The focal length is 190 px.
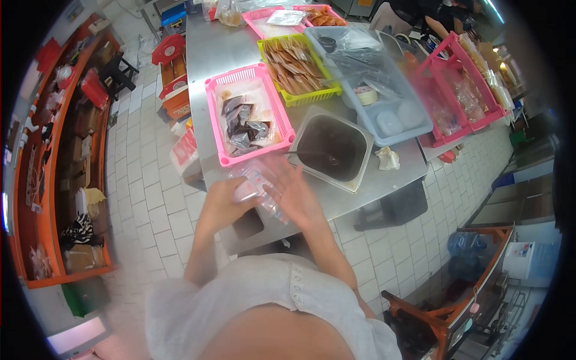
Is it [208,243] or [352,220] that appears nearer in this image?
[208,243]

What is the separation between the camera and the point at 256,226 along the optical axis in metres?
0.46

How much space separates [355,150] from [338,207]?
160mm

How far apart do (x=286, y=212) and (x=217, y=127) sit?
0.991 feet

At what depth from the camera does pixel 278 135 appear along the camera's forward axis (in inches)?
19.28

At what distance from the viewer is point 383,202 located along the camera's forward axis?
0.90 meters

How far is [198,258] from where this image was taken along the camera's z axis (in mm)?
268

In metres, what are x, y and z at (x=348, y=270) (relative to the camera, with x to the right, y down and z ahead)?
(0.139, 0.185, 0.355)

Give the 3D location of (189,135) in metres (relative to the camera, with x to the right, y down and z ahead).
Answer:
(-0.398, -0.210, 0.678)

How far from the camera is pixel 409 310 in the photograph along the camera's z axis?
77.5 centimetres

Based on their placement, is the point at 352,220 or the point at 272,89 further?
the point at 352,220

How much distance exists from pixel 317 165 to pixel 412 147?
0.36 meters

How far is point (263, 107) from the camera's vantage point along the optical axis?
511mm

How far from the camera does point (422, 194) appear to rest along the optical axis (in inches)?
32.43

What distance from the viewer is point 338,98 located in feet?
1.75

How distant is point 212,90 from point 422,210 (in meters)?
1.12

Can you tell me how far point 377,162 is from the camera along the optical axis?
507 mm

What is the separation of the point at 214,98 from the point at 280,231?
42.5cm

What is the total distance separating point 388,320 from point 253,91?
1827 mm

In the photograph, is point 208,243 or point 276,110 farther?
point 276,110

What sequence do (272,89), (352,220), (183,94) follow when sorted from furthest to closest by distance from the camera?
(352,220) > (183,94) > (272,89)

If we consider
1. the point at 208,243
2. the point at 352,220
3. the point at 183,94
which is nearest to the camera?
the point at 208,243

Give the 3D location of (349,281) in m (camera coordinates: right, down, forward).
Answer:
(0.142, 0.209, 0.350)
